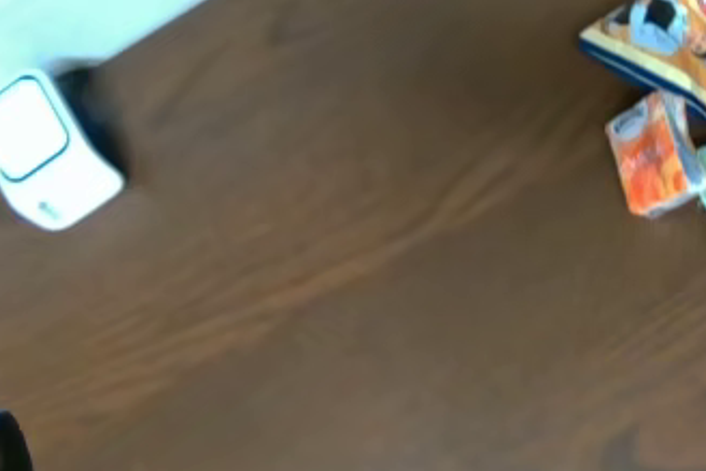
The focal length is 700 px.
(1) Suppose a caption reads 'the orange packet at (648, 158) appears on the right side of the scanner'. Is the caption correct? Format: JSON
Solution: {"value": "yes"}
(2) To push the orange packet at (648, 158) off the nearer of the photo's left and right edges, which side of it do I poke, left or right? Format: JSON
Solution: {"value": "left"}
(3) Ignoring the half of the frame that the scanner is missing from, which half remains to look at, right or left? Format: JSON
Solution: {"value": "left"}
